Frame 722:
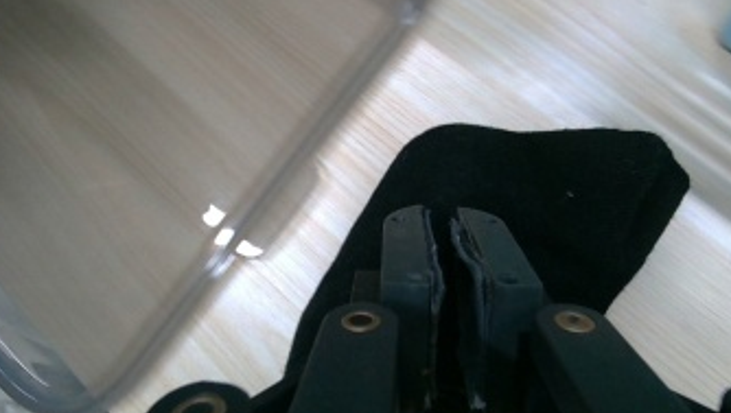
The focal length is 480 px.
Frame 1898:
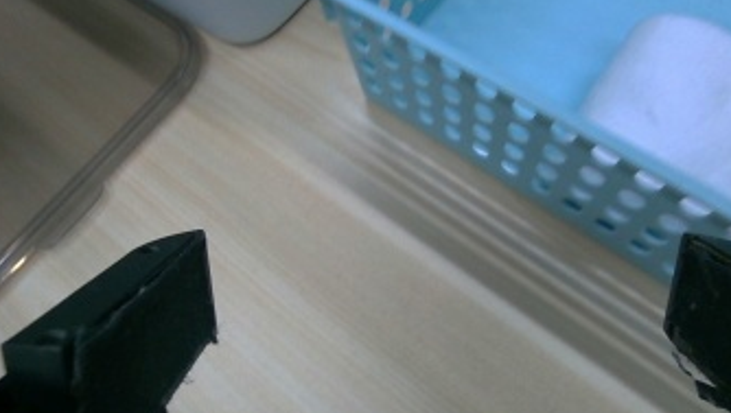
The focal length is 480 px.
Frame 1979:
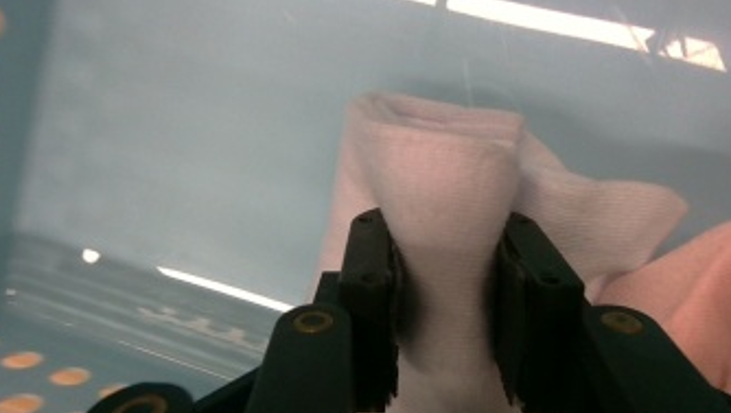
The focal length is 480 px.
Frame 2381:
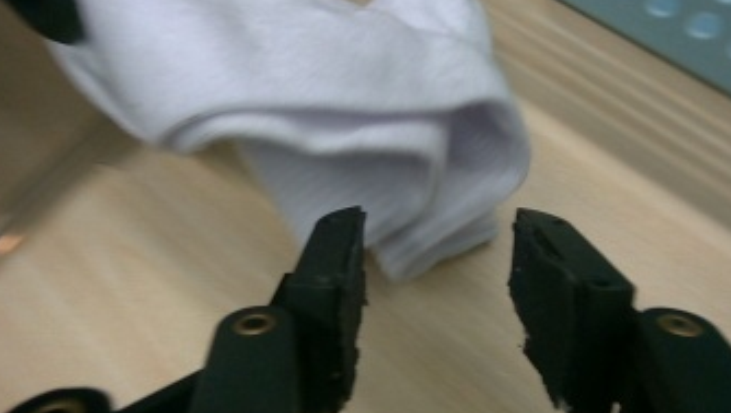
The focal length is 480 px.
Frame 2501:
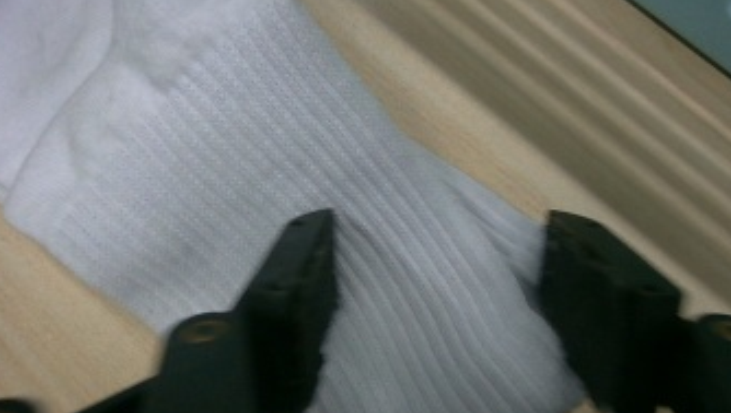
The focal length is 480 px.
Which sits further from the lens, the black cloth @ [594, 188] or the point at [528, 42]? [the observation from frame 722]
The point at [528, 42]

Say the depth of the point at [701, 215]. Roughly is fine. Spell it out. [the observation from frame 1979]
Five inches

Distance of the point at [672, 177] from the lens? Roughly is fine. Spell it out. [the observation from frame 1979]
Five inches

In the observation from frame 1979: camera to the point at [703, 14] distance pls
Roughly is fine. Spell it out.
Five inches

